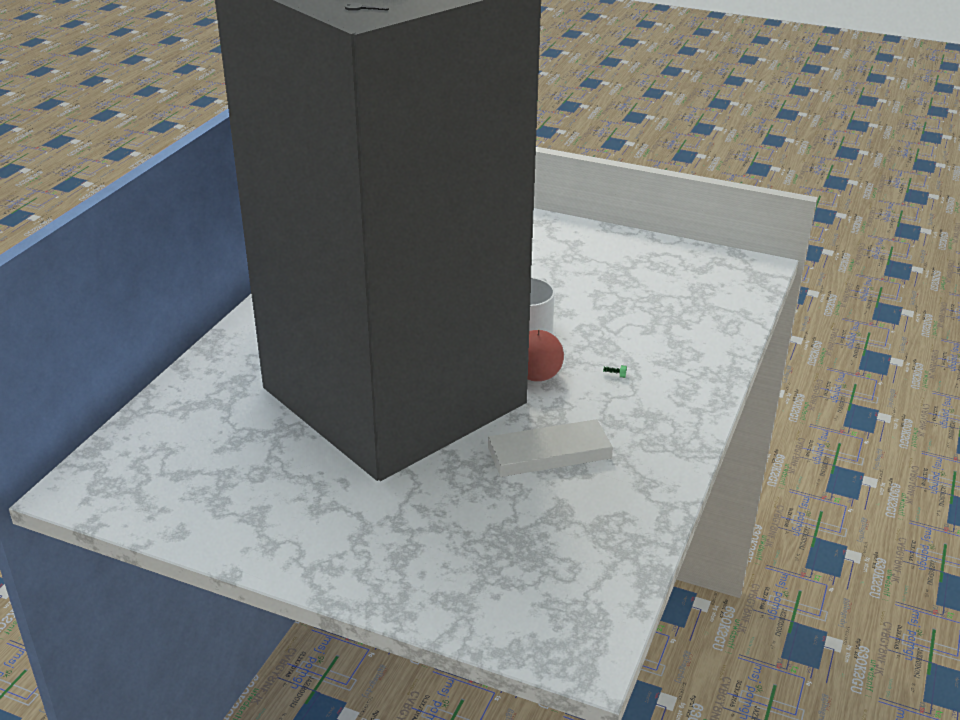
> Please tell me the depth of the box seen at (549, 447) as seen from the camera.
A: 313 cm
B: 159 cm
B: 159 cm
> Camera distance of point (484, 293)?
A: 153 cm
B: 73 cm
A: 153 cm
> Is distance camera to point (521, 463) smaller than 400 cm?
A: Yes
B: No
A: Yes
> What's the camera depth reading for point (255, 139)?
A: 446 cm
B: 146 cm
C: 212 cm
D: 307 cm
B: 146 cm
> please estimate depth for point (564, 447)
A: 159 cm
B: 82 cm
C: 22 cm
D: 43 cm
A: 159 cm
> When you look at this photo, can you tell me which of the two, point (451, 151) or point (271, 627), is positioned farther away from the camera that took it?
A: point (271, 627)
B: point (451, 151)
A: point (271, 627)
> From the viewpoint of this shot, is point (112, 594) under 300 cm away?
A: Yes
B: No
A: Yes
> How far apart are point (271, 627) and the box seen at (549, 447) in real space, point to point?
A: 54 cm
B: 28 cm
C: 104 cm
C: 104 cm
